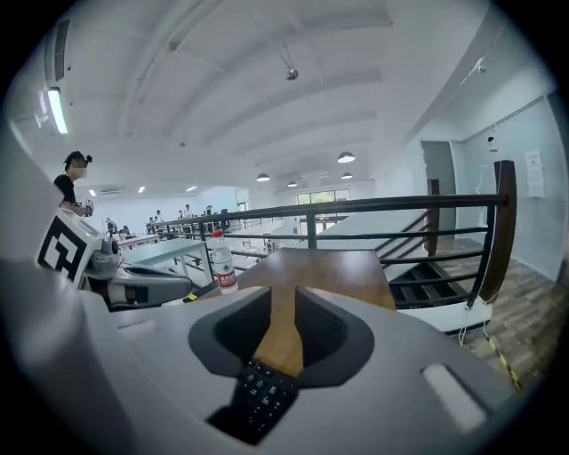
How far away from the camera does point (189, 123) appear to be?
8.670 feet

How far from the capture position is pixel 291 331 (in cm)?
26.3

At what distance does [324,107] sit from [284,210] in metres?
3.535

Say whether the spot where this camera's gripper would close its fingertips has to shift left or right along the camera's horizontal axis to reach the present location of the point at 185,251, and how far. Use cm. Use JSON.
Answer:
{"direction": "left", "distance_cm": 92.9}

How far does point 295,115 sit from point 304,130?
2.330 feet

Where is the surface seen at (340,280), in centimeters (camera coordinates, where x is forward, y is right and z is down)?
(44.7, 20.7, 20.7)

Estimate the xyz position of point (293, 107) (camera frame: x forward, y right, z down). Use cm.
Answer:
(274.0, 24.5, -292.3)

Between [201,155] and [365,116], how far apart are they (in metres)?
5.479

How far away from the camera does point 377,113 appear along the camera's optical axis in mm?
2613

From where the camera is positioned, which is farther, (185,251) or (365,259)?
(185,251)

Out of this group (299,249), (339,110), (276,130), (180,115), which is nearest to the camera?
(299,249)

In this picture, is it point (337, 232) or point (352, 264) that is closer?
point (352, 264)

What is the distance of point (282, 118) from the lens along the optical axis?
3.147 meters

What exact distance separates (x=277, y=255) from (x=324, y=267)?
310 millimetres

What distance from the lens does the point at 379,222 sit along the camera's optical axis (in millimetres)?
1831

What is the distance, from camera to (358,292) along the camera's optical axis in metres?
0.358

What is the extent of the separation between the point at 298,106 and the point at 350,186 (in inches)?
161.62

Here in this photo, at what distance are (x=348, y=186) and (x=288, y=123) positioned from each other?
382.2 centimetres

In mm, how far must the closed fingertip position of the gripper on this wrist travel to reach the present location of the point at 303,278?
434

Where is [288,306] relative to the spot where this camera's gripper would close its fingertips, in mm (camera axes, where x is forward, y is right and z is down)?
(247, 20, 186)

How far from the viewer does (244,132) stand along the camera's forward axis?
141.34 inches

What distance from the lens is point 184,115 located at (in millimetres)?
2320

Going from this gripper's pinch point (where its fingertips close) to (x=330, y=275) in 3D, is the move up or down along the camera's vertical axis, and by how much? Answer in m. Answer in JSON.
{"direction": "down", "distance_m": 0.152}

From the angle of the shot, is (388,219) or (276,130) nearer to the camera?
(388,219)

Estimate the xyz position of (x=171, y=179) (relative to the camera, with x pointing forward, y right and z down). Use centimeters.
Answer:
(362.6, -380.5, -150.6)

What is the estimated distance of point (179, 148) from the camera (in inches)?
133.07

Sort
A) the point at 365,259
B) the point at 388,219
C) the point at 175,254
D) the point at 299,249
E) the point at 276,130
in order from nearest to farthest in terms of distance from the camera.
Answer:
1. the point at 365,259
2. the point at 299,249
3. the point at 175,254
4. the point at 388,219
5. the point at 276,130
